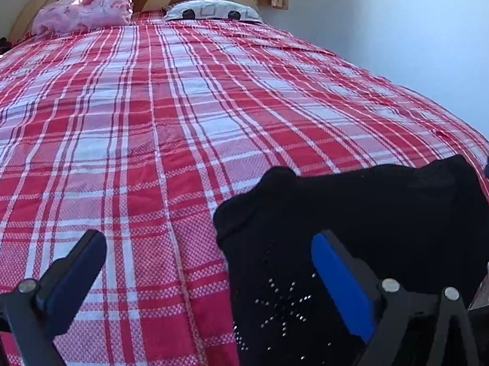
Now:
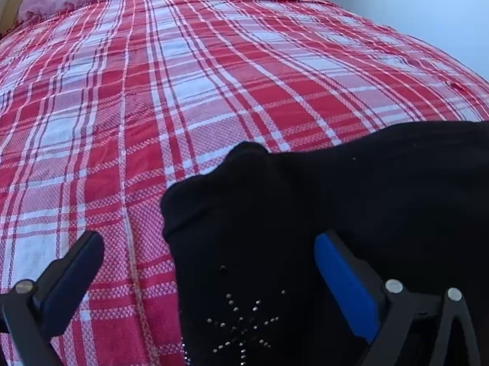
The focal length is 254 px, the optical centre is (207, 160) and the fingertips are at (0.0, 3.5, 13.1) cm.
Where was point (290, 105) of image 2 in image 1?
[304, 148]
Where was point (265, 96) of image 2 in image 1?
[283, 139]
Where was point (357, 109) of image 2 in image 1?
[357, 153]
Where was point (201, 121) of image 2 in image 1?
[233, 155]
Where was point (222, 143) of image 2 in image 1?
[253, 175]
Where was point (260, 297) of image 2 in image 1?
[295, 279]
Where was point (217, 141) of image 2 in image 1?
[248, 173]
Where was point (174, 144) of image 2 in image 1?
[211, 173]
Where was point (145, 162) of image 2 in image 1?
[186, 185]
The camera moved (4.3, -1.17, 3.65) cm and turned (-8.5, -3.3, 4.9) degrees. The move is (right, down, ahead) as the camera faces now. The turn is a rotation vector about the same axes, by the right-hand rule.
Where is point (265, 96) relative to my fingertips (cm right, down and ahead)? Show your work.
Match in image 1: (283, 139)
Lens distortion: small
With the camera's turn undone = (283, 139) rotated by (8.5, 3.3, -4.9) degrees = (298, 92)
Disparity in x = 298 - 265 = 33 px
Pixels from centre = 298 - 207 = 91 px
Depth = (focal length * move right - pixels from centre * move ahead) / disparity = (254 * 4.3 - 91 * 3.65) / 33 = (1092.2 - 332.15) / 33 = 760.05 / 33 = 23.0 cm
Right of the camera ~ 5.4 cm
Down from the camera ~ -6.0 cm
Offset = (right, down, depth) - fingertips = (5.4, -6.0, 23.0) - (0.0, 3.5, 13.1) = (5.4, -9.5, 9.9) cm
Between the fingers? no
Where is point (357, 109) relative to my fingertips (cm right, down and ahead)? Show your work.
Match in image 1: (357, 153)
Lens distortion: too large to triangulate
Depth ~ 19.9 cm
Right of the camera ~ 13.6 cm
Down from the camera ~ -4.7 cm
Offset = (right, down, depth) - fingertips = (13.6, -4.7, 19.9) - (0.0, 3.5, 13.1) = (13.6, -8.2, 6.8) cm
Between the fingers? no
